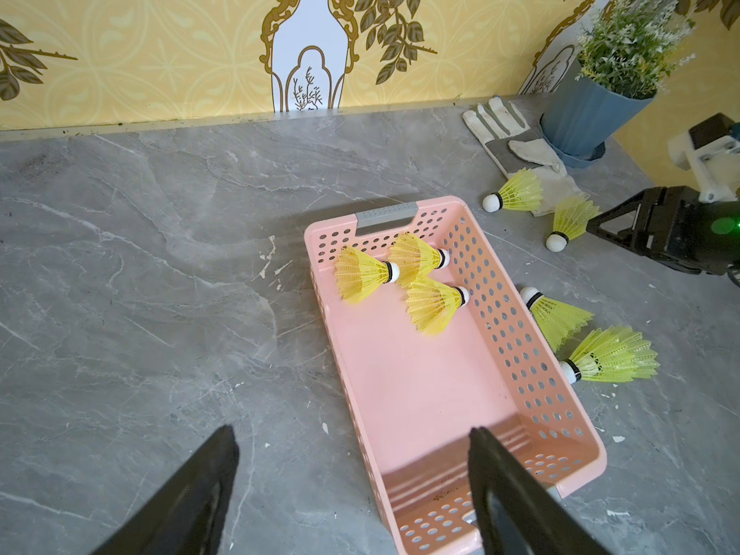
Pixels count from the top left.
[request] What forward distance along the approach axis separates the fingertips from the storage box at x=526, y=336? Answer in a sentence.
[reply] The approach-axis offset between the TCP and the storage box at x=526, y=336 is 207 mm.
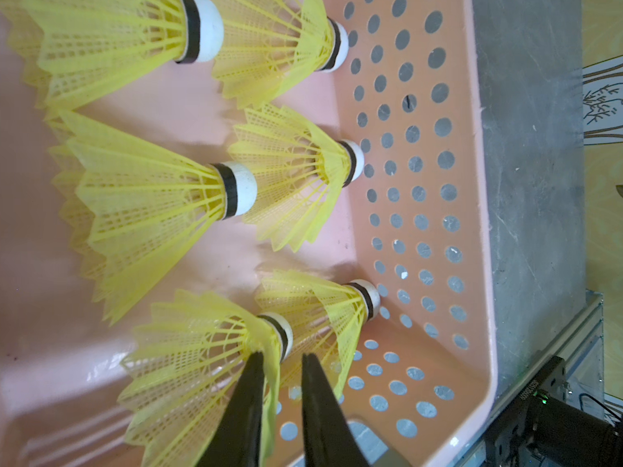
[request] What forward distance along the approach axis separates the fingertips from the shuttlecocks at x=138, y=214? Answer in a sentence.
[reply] The approach-axis offset between the TCP and the shuttlecocks at x=138, y=214 is 21 mm.
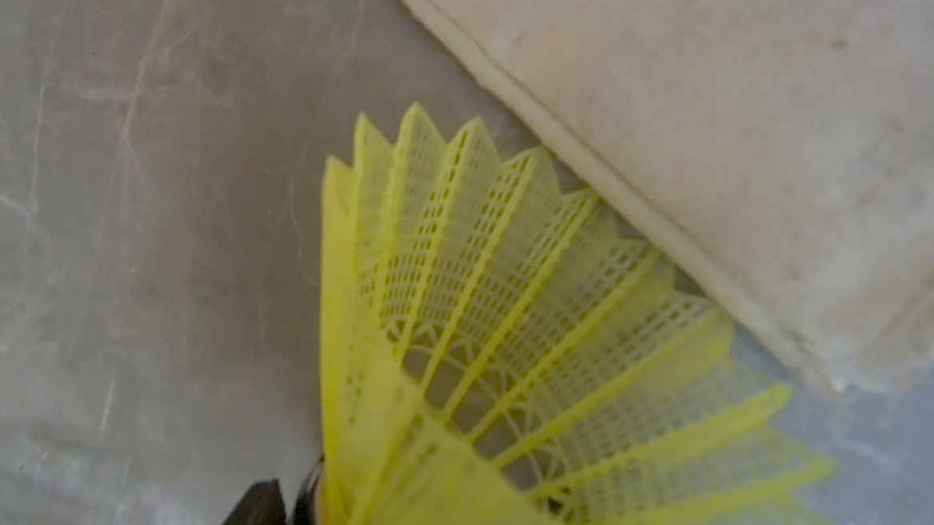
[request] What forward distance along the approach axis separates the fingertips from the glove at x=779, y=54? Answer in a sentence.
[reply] The approach-axis offset between the TCP and the glove at x=779, y=54 is 16 mm.
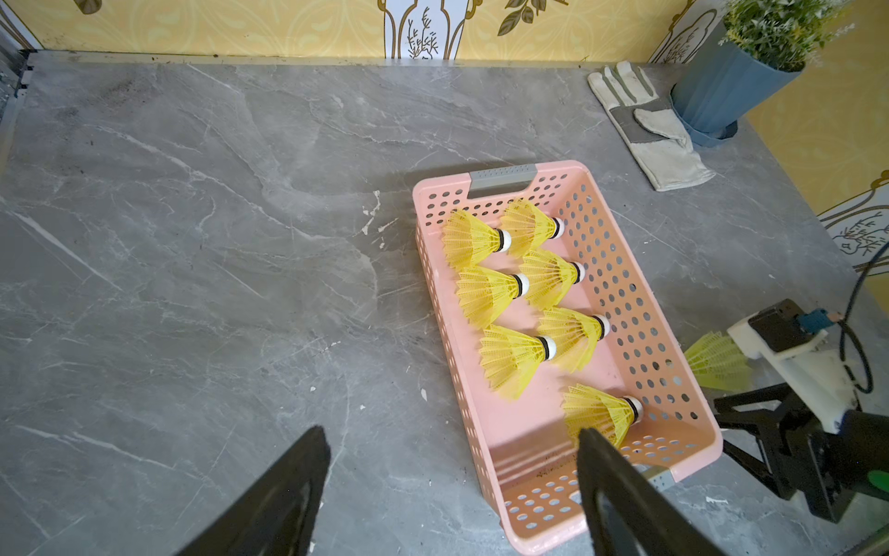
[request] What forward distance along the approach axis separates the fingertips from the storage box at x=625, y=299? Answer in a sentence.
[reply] The approach-axis offset between the TCP and the storage box at x=625, y=299 is 223 mm.
